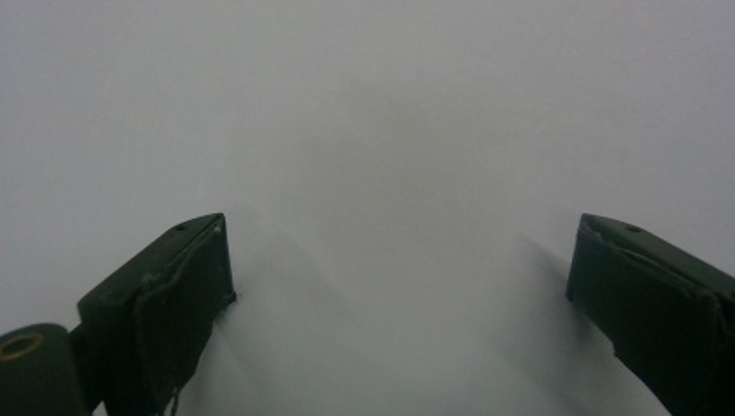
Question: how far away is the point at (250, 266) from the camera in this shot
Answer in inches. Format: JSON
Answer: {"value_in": 4.2}

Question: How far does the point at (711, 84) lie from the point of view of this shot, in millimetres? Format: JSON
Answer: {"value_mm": 136}

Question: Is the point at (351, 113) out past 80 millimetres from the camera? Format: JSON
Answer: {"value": true}

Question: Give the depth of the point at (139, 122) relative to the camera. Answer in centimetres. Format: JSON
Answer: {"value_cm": 12.9}

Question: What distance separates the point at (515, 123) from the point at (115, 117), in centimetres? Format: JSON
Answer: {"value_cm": 13.8}

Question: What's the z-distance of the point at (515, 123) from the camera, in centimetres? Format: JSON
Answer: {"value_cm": 12.8}

